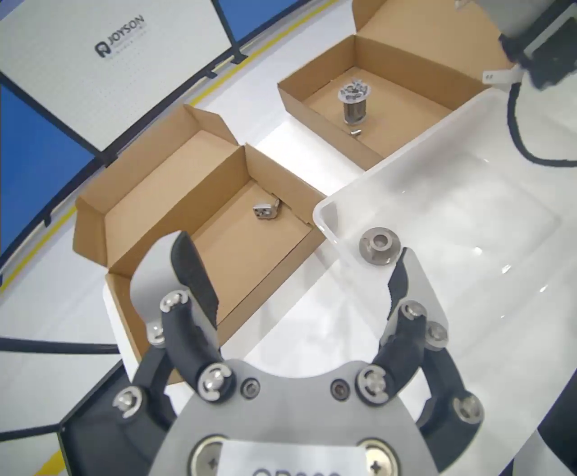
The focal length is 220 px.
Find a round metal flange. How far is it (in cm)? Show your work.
Position in the image: (379, 245)
Edge pixels: (359, 246), (400, 246)
Size in the image = 400 - 359 = 41 px
Physical size ≈ 5.4 cm
Depth = focal length * physical size / size in the image = 220 * 5.4 / 41 = 29.0 cm
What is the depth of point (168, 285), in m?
0.089
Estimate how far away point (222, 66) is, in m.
1.716
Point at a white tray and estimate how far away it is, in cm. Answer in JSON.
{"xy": [487, 222], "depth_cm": 27.6}
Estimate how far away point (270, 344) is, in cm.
29.0
